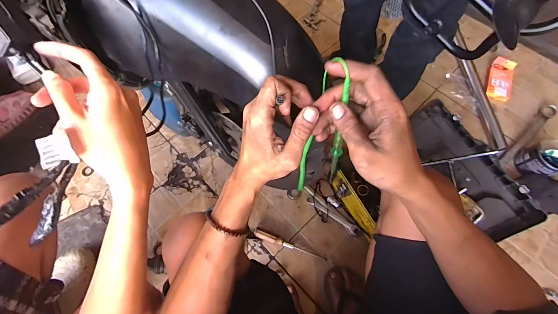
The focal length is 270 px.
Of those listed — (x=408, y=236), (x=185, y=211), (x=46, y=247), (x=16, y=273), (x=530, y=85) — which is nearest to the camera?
(x=408, y=236)

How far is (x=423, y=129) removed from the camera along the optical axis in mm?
778

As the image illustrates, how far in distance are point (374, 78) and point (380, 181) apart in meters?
0.11

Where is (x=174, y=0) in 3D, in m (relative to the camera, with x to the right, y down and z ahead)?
(-0.155, -0.233, 0.409)

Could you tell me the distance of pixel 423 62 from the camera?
70.3cm

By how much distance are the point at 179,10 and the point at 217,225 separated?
1.061 feet

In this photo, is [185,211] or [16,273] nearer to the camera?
[16,273]

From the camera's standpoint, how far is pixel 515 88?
3.115 ft

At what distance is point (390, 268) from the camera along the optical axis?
0.46 m

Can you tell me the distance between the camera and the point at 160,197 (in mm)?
851

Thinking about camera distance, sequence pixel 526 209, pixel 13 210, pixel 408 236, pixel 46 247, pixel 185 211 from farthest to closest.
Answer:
pixel 185 211, pixel 526 209, pixel 46 247, pixel 408 236, pixel 13 210

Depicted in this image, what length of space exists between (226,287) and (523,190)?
0.66m

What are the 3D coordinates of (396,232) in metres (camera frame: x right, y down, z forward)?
(0.185, 0.119, 0.432)

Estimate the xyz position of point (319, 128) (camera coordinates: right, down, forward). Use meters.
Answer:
(0.051, -0.035, 0.342)

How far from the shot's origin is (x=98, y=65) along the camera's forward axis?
25.8cm

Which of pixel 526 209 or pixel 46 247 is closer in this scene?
pixel 46 247

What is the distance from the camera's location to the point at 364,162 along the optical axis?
29.5 centimetres

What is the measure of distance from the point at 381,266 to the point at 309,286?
323mm

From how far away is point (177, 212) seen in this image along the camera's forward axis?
2.678 ft

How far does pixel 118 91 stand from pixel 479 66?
3.767 ft

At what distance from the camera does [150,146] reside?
92.7 centimetres

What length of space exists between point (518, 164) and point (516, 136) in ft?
0.36

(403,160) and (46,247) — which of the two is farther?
(46,247)
